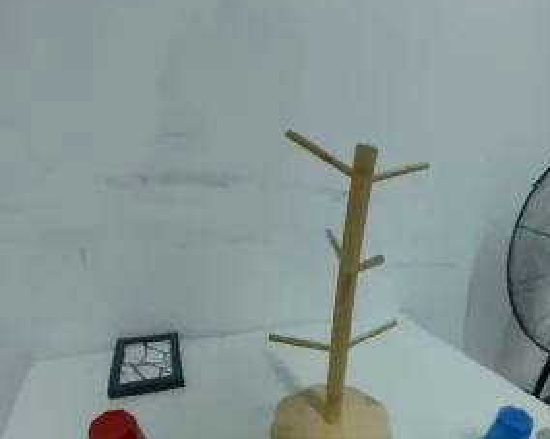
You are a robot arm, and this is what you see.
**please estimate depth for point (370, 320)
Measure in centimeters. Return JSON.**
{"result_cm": 65.6}

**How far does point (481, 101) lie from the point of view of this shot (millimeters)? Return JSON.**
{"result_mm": 696}

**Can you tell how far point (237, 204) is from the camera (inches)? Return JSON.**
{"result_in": 22.5}

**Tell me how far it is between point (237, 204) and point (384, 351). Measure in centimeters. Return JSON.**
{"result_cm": 39.5}

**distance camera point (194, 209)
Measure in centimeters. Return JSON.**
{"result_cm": 55.3}

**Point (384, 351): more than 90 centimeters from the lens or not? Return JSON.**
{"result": false}

